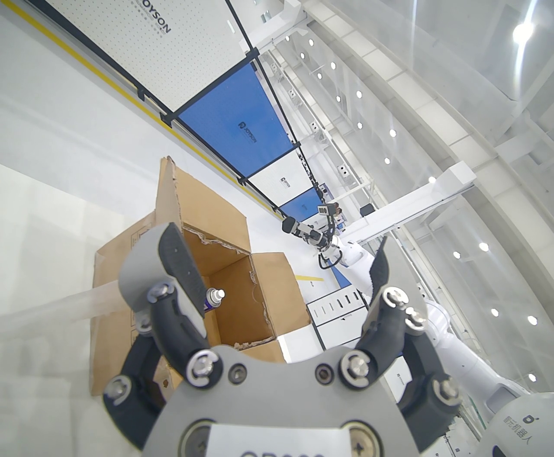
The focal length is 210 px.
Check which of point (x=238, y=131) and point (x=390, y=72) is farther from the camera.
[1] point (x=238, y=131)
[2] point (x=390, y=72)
[2] point (x=390, y=72)
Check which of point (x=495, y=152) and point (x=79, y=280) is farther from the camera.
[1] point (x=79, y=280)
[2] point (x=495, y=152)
[2] point (x=495, y=152)
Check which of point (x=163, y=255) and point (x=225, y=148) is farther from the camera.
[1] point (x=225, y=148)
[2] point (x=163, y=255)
[1] point (x=225, y=148)
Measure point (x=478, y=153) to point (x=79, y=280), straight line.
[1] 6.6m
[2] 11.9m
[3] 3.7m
[1] 6.6m
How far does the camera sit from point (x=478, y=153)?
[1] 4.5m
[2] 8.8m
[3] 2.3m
[1] 4.5m
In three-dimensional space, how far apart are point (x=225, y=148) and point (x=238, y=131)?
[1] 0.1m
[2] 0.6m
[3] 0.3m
[3] 0.3m
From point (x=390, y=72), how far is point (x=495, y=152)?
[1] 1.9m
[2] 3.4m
[2] 3.4m
